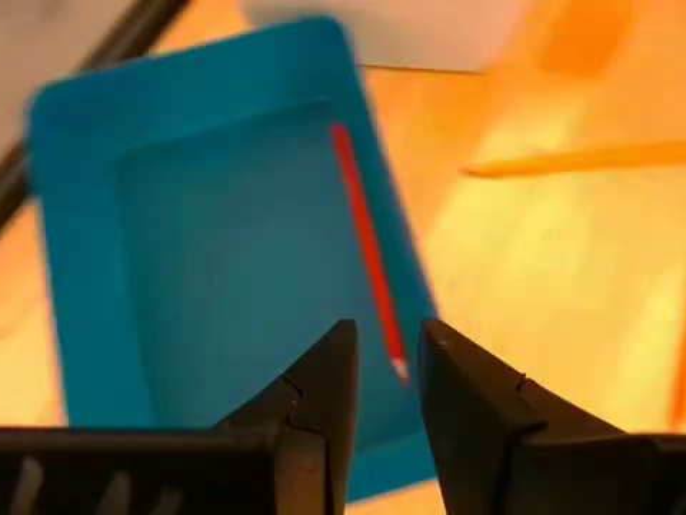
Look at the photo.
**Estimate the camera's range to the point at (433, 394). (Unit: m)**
0.087 m

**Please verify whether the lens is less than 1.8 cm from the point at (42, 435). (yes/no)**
No

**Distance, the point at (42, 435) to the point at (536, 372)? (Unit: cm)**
28.1 cm

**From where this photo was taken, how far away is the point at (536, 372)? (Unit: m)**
0.274 m

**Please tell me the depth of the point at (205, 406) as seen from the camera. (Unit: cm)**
27.1 cm

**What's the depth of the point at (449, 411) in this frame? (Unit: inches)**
3.1 in

